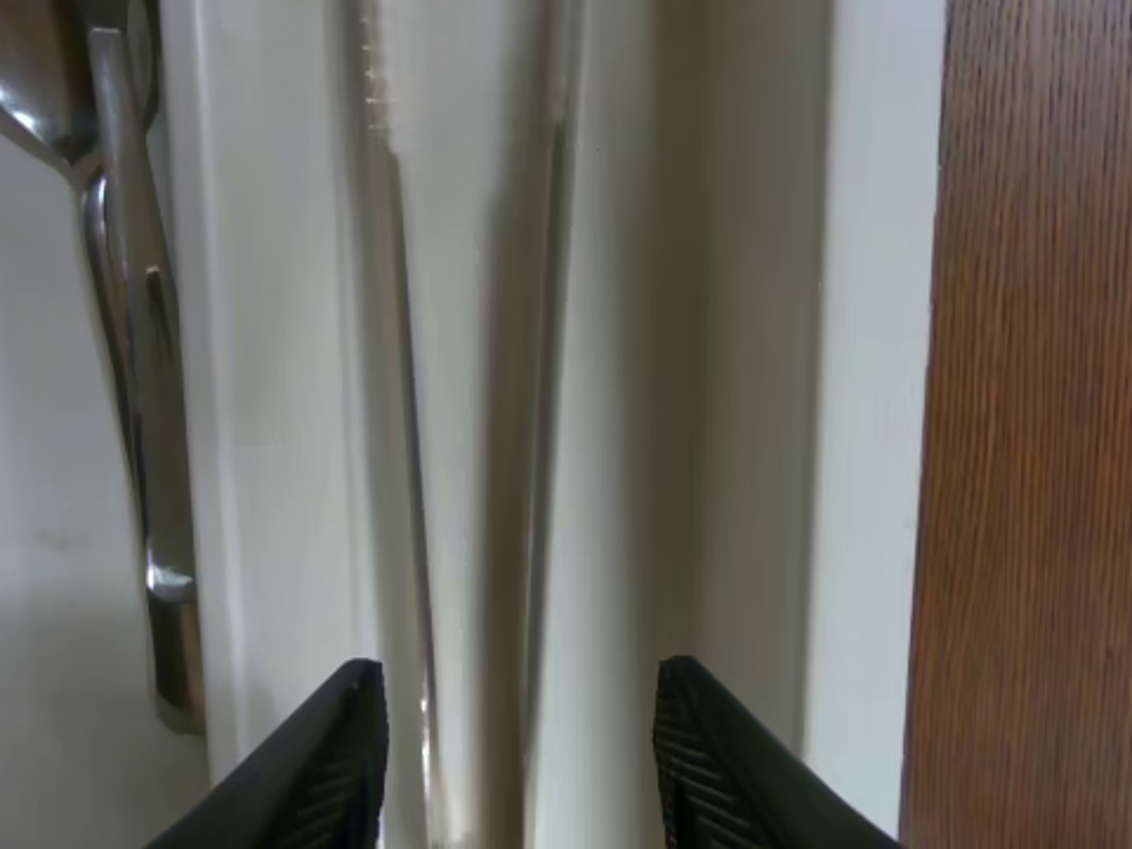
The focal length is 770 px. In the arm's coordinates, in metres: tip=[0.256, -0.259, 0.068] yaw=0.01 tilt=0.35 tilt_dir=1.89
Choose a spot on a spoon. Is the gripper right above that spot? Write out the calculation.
Spoon: pixel (17, 36)
Going straight down, the gripper lands at: (558, 539)
Gap right in the picture ~ -0.107 m
Gap up in the picture ~ 0.103 m
Picture right, in the arm's axes = (cos(yaw), sin(yaw)) = (cos(0.01), sin(0.01)) = (1.000, 0.010)
Picture up, in the arm's axes = (-sin(yaw), cos(yaw)) = (-0.010, 1.000)
Move = gap right * picture right + gap up * picture up = -0.107 * (1.000, 0.010) + 0.103 * (-0.010, 1.000) = (-0.108, 0.102) m
Goal = tip + move = (0.256, -0.259) + (-0.108, 0.102) = (0.148, -0.157) m
Length of the move = sqrt((-0.108)**2 + 0.102**2) = 0.149 m
Lined up (within 0.02 m)? 0.149 >= 0.02, so no
